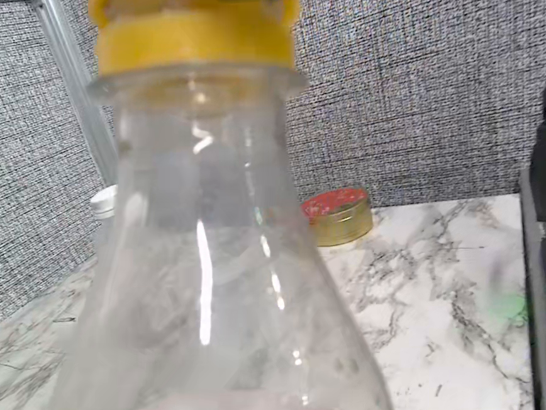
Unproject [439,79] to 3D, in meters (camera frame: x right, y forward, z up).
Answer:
(0.214, 0.606, 0.147)

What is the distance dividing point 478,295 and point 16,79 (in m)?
0.747

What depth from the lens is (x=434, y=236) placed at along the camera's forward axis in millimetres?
504

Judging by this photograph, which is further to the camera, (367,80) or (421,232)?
(367,80)

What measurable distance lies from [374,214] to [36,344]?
1.596 ft

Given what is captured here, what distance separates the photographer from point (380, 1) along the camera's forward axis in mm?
599

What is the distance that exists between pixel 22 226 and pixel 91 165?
0.181 metres

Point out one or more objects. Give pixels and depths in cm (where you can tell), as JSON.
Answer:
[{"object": "orange-yellow cap", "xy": [189, 33], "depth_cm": 5.3}, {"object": "taller clear bottle", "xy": [223, 373]}]

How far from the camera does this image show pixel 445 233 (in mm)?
506

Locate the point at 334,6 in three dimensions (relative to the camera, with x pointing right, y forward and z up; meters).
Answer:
(0.079, 0.621, 0.243)

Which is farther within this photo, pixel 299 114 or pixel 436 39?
pixel 299 114

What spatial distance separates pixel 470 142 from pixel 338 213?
0.717ft

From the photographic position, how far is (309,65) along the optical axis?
2.165 ft

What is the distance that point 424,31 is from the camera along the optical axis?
59.3 centimetres

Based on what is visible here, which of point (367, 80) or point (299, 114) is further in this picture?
point (299, 114)

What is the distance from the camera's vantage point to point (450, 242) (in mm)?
484

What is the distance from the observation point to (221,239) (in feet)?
0.178

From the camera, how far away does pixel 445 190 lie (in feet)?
2.144
